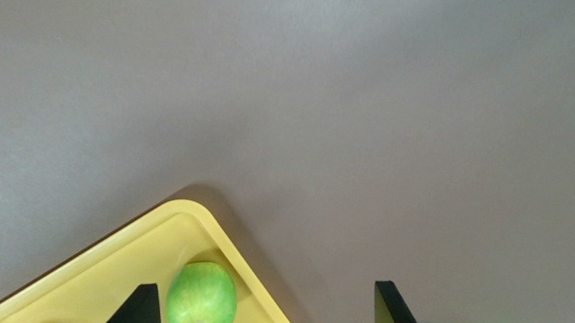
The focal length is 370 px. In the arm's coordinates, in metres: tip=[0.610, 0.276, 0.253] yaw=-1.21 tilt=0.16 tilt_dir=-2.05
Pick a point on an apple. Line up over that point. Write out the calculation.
Apple: pixel (201, 294)
Where the gripper would land: (254, 156)
Offset right in the image ≈ -0.060 m
Offset up in the image ≈ -0.127 m
Image right, in the arm's axes = (cos(yaw), sin(yaw)) = (cos(-1.21), sin(-1.21)) = (0.353, -0.936)
Image up, in the arm's axes = (-sin(yaw), cos(yaw)) = (0.936, 0.353)
Move = offset right × image right + offset up × image up = -0.060 × (0.353, -0.936) + (-0.127) × (0.936, 0.353) = (-0.140, 0.011) m
New position = tip + move = (0.610, 0.276) + (-0.140, 0.011) = (0.470, 0.287) m
Length of the move = √((-0.140)² + 0.011²) = 0.140 m
Lined up before moving (within 0.02 m)? 0.140 ≥ 0.02, so no
